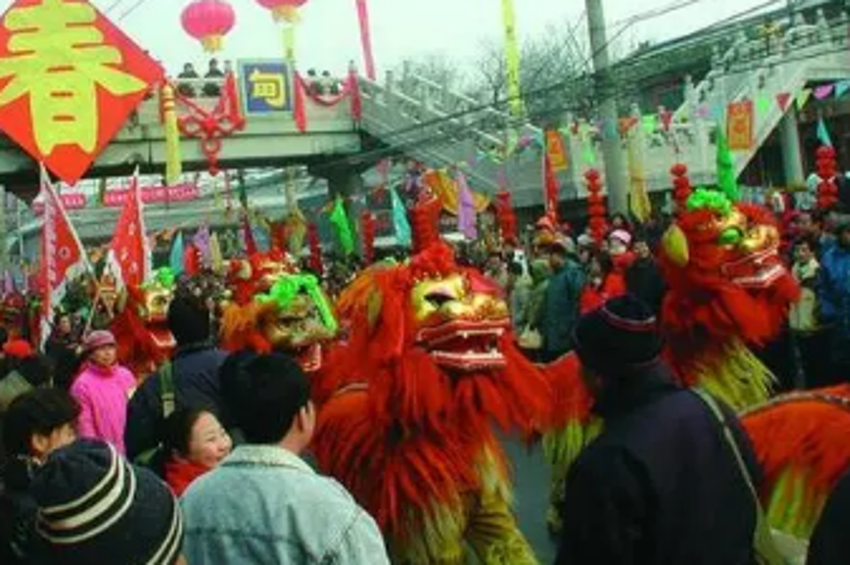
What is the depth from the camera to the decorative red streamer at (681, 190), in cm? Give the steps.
Opposite edges: (678, 162), (682, 211)
Real size parallel to the image plane ~ 30.1 cm
Size in the image = sqrt((682 - 678)**2 + (211 - 162)**2) = 49 px
Focal length ~ 1090 px
Distance from the camera = focal length * real size / size in the image = 1090 * 30.1 / 49 = 669.6 cm
